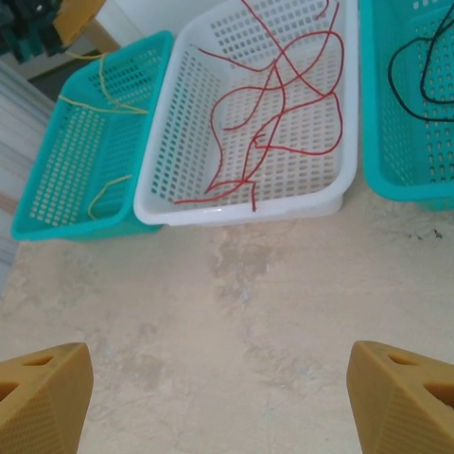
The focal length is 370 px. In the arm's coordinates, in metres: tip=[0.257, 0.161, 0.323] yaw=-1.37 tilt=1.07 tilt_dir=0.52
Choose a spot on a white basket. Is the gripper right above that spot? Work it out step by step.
White basket: pixel (297, 184)
Spot straight below the gripper: (396, 414)
Gap right in the image ≈ -0.061 m
Gap up in the image ≈ 0.259 m
Image right, in the arm's axes = (cos(yaw), sin(yaw)) = (cos(-1.37), sin(-1.37)) = (0.199, -0.980)
Image up, in the arm's axes = (-sin(yaw), cos(yaw)) = (0.980, 0.199)
Move = gap right × image right + gap up × image up = -0.061 × (0.199, -0.980) + 0.259 × (0.980, 0.199) = (0.242, 0.111) m
Goal = tip + move = (0.257, 0.161) + (0.242, 0.111) = (0.499, 0.272) m
Length of the move = √(0.242² + 0.111²) = 0.266 m
Lined up (within 0.02 m)? 0.266 ≥ 0.02, so no
